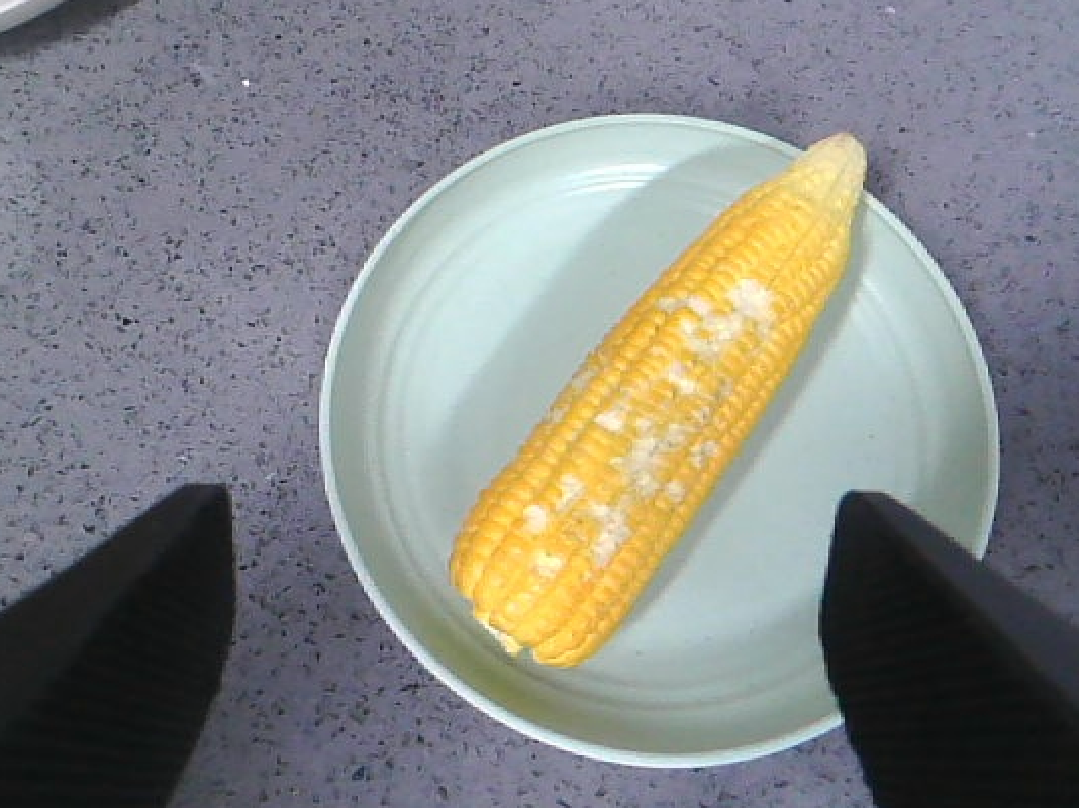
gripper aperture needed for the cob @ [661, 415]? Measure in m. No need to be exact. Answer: 0.04 m
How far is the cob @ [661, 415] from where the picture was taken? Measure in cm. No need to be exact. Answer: 26 cm
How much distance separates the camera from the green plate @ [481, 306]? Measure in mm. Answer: 317 mm
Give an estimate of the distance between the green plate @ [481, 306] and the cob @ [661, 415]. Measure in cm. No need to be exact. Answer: 8 cm
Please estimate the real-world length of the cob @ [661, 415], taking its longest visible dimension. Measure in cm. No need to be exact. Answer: 18 cm
